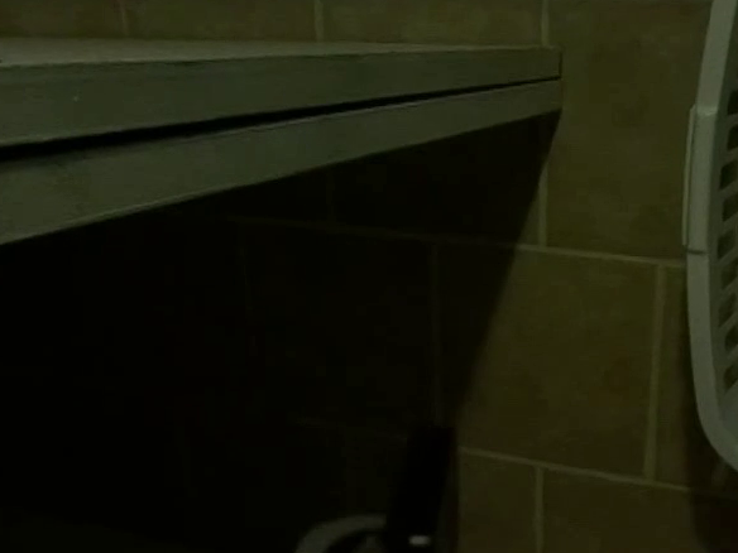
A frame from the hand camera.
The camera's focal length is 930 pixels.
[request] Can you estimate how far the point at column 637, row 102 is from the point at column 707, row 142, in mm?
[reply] 306 millimeters or so.
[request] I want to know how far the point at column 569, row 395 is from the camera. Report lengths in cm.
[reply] Estimated at 126.9 centimeters.
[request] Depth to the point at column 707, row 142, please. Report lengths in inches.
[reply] The point at column 707, row 142 sits about 31.9 inches away.
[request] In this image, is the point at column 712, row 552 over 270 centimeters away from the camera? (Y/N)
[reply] N
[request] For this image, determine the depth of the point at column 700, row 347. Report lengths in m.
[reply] Around 0.886 meters.
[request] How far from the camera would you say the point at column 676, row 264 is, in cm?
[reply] 113.6 centimeters, roughly.
